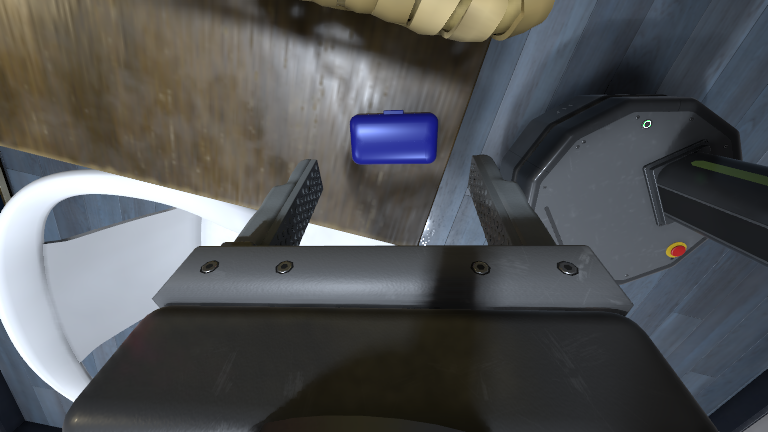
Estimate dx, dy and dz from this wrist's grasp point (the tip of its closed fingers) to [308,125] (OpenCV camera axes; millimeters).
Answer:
(-63, -44, 54)

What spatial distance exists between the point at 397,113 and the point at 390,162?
0.112 ft

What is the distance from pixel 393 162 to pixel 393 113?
34 mm

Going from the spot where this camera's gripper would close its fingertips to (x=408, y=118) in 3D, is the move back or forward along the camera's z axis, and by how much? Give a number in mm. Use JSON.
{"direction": "forward", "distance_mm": 32}

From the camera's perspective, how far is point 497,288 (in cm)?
6.5

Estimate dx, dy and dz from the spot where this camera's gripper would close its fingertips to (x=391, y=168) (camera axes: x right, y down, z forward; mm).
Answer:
(0, -13, 64)

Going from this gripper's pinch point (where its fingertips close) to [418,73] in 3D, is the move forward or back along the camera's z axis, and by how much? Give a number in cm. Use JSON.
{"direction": "forward", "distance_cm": 3.5}

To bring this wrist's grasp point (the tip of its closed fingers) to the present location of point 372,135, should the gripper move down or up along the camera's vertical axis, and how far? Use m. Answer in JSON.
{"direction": "up", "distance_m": 0.031}

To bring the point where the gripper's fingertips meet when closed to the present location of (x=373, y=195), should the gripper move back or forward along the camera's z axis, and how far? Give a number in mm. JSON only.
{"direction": "forward", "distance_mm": 74}

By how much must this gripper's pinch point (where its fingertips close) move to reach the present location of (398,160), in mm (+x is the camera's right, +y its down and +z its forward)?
(5, -16, 44)

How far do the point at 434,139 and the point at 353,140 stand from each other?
5.7cm

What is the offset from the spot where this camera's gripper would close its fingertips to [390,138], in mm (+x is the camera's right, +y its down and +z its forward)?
(-1, -29, 36)

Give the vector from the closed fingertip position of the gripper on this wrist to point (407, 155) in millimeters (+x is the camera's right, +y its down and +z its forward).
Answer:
(11, -19, 41)

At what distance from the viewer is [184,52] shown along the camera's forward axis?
0.657ft

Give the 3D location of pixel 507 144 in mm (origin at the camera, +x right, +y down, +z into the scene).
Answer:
(403, -234, 924)

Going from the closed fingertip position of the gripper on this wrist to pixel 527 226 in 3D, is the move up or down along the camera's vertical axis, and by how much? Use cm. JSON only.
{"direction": "down", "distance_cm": 2.8}

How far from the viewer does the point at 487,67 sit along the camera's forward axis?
837 mm

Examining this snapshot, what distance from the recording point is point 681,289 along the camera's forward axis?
3.643 feet

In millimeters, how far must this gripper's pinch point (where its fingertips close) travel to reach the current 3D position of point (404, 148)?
45

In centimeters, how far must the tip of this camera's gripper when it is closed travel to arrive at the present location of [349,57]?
9.6
